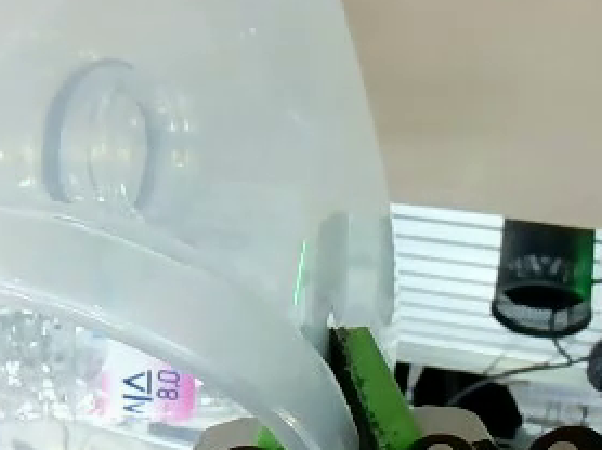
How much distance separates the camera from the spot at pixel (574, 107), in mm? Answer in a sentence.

The range from the camera to the spot at pixel (574, 107) is 350 mm.

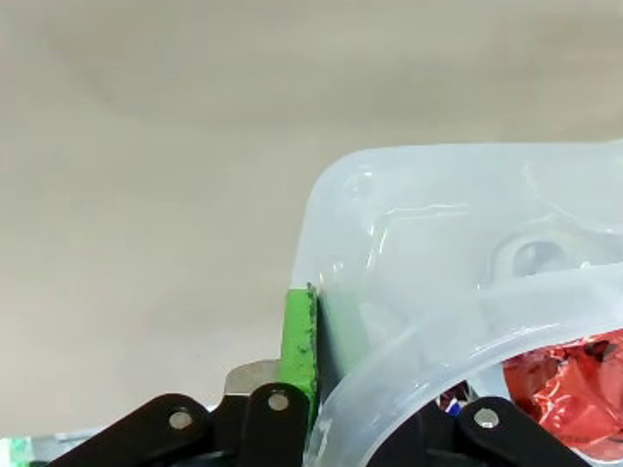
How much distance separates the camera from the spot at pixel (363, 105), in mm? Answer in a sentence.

The range from the camera to the spot at pixel (363, 105) is 342 mm.

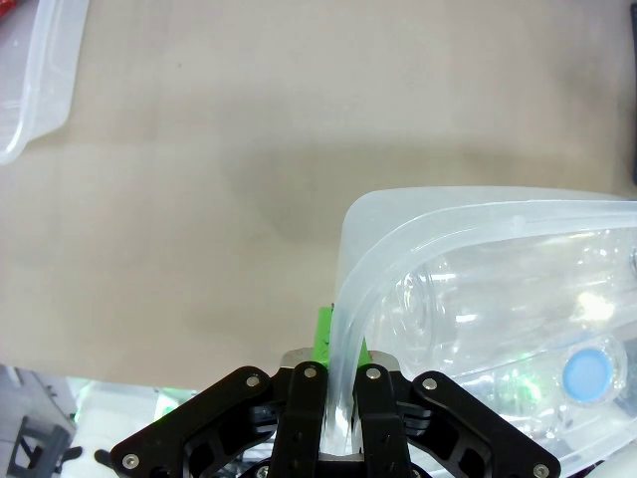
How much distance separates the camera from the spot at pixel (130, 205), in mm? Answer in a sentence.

The range from the camera to the spot at pixel (130, 205) is 299 mm.

